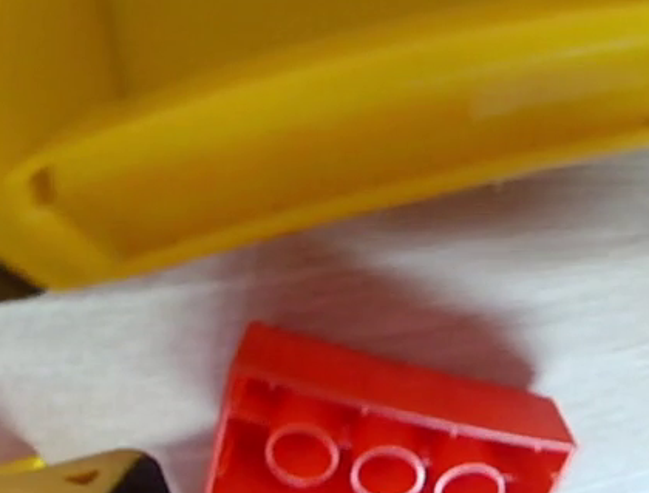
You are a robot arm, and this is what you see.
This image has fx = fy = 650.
How far from the camera would you say the surface at (209,283) is? Use a full sentence.
In camera coordinates, the surface at (209,283) has a depth of 128 millimetres.
How far does the camera sit from the surface at (578,209)? Use a full sentence.
From the viewpoint of this photo, the surface at (578,209) is 118 millimetres away.
Seen from the camera, which is farther off, the surface at (67,210) or the surface at (28,379)? Use a full sentence.
From the camera's viewpoint, the farther of the surface at (67,210) and the surface at (28,379) is the surface at (28,379).
So how far away from us is the red brick seen at (397,459) in this picture? Use a full sentence.
Looking through the camera, the red brick seen at (397,459) is about 114 millimetres away.
Using depth, how far is the surface at (285,435) from the red brick seen at (397,459)? Use a full sentence.
The 3D distance between the surface at (285,435) and the red brick seen at (397,459) comes to 21 millimetres.
What's the depth of the surface at (458,271) in this frame? Use a full sentence.
The camera depth at the surface at (458,271) is 124 millimetres.
What's the depth to the surface at (509,190)? Use a full sentence.
The camera sees the surface at (509,190) at a depth of 118 millimetres.
What depth does the camera see the surface at (285,435) at? Use a full sentence.
From the lens, the surface at (285,435) is about 111 millimetres away.
